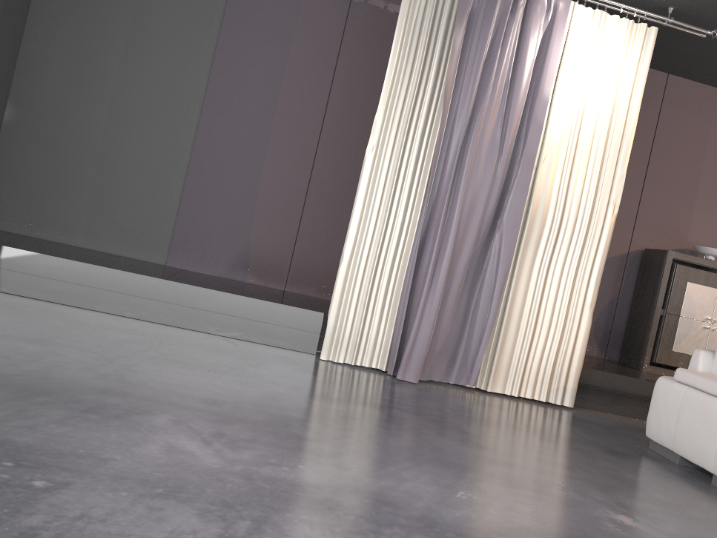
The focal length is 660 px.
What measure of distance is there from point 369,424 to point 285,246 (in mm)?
2680

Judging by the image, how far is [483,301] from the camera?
14.8 ft

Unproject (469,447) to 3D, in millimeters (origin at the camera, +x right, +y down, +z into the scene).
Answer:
(527, 844, 3141)

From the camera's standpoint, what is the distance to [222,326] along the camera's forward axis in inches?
179

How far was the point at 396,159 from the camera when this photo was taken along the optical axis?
449 centimetres

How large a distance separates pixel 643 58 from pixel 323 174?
8.63 feet

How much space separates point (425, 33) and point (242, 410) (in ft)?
9.46

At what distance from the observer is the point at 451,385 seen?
15.3ft

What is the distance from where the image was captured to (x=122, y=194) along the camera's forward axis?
17.6ft

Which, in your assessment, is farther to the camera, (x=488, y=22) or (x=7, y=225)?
(x=7, y=225)

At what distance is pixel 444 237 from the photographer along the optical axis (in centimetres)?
441

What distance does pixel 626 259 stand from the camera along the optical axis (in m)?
6.03

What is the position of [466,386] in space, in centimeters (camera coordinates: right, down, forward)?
(78, 84, 477)

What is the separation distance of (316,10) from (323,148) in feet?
3.84

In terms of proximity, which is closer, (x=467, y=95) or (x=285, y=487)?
(x=285, y=487)

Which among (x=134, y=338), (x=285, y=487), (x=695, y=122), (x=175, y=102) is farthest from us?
(x=695, y=122)

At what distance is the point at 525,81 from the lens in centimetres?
442

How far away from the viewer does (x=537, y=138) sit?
4.46 metres

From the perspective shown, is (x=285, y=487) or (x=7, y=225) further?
(x=7, y=225)

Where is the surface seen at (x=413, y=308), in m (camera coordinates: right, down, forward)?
(0.37, 0.26, 4.44)

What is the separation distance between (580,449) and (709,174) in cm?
373

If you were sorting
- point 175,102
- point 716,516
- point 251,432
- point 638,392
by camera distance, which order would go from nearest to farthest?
point 251,432 → point 716,516 → point 638,392 → point 175,102

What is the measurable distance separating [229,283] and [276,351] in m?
0.99
